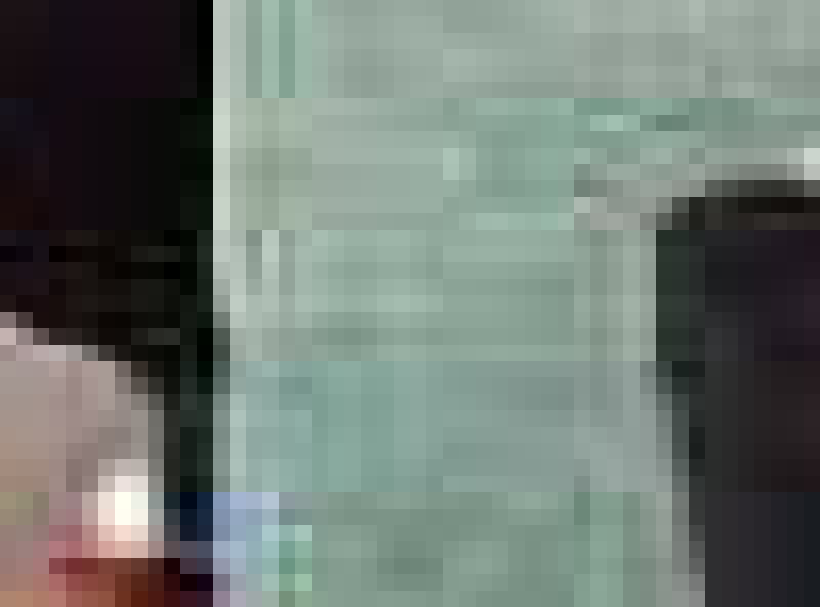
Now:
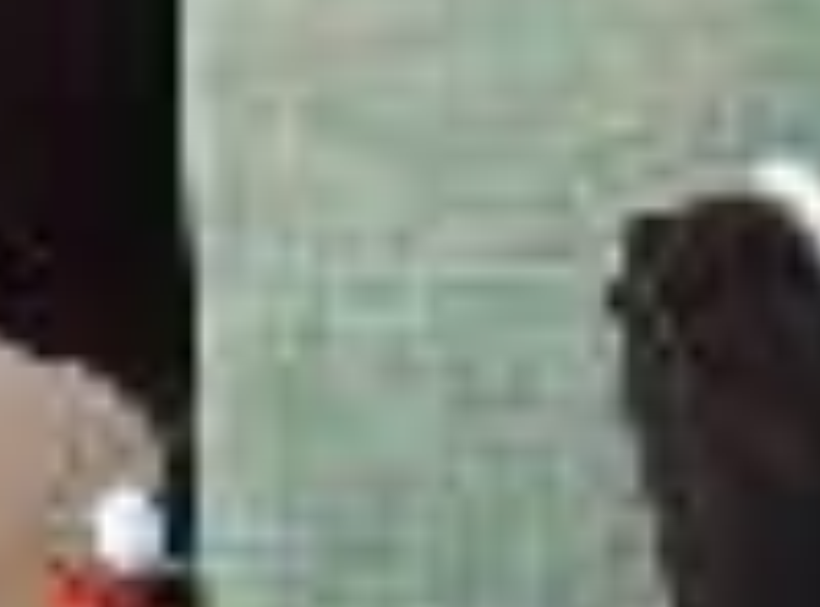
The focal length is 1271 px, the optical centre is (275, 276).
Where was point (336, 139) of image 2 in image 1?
[369, 113]
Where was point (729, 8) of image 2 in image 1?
out of view
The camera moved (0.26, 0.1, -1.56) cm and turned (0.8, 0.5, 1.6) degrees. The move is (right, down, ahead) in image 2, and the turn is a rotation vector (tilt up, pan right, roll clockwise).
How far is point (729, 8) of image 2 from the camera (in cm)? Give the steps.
Same point in image 1: out of view, so can't triangulate
Estimated depth ≈ 14.8 cm
